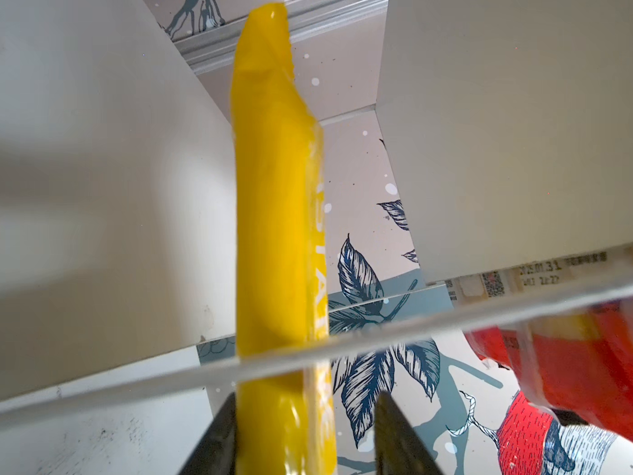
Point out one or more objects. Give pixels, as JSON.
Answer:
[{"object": "yellow PASTATIME packet", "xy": [279, 200]}]

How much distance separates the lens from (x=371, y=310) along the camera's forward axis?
20.28 inches

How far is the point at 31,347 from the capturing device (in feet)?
0.257

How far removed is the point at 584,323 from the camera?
0.130 m

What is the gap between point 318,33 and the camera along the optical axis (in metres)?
0.503

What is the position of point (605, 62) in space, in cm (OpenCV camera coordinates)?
(7.3, -4.1, 7.8)

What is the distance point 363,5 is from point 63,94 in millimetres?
507

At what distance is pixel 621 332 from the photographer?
11.2 cm

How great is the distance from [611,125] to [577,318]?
8.5 cm

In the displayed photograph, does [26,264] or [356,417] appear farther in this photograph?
[356,417]

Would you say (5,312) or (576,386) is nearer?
(5,312)

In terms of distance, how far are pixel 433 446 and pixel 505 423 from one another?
120 millimetres

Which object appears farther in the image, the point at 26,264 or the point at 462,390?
the point at 462,390

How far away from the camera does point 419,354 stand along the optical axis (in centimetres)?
51.3

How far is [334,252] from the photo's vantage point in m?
0.514

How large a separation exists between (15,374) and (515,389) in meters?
0.615

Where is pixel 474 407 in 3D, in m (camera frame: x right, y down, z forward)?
(0.256, 0.257, 0.512)

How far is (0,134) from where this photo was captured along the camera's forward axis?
0.081 metres
